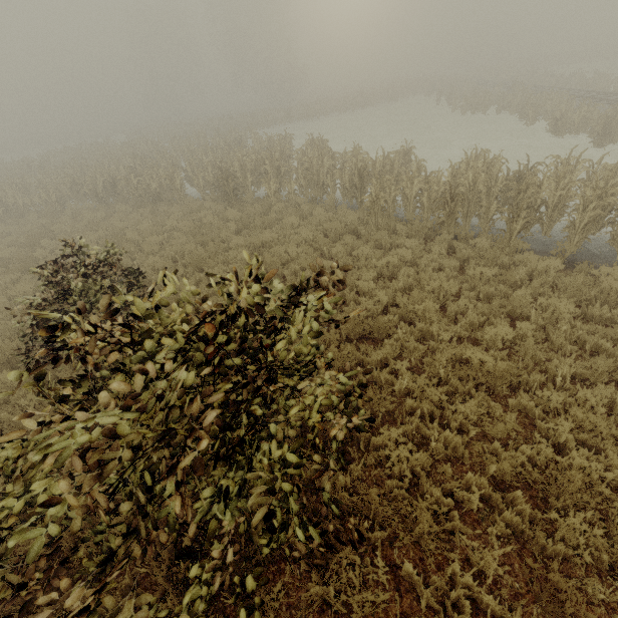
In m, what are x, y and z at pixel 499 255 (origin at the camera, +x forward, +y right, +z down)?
(8.28, 4.95, -1.40)

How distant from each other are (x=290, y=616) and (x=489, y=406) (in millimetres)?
4035

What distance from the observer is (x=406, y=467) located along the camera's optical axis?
460cm

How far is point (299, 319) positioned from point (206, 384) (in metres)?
1.07

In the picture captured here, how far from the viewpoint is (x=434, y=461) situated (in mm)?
4764

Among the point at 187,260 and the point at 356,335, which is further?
the point at 187,260

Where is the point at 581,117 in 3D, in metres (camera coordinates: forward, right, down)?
(17.06, 14.71, -10.32)

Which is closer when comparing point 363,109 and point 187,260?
point 187,260

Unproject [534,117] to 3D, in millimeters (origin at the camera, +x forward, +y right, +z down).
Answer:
(20366, 14489, -12297)

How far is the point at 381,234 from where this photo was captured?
1038 cm

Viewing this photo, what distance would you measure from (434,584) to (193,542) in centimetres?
289

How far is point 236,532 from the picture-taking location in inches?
174

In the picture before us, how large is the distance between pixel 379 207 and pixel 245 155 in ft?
35.8

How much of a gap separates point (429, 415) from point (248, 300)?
4136mm

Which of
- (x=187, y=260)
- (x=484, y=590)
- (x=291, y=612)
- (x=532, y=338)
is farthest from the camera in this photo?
(x=187, y=260)

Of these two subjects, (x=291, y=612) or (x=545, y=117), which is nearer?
(x=291, y=612)

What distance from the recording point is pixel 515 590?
354cm

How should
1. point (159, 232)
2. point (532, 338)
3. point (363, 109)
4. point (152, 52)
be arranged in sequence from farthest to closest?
1. point (152, 52)
2. point (363, 109)
3. point (159, 232)
4. point (532, 338)

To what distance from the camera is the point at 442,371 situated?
5.61 metres

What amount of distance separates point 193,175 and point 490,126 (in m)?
21.7

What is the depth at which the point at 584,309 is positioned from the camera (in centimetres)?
654

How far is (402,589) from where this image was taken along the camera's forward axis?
3.69 m
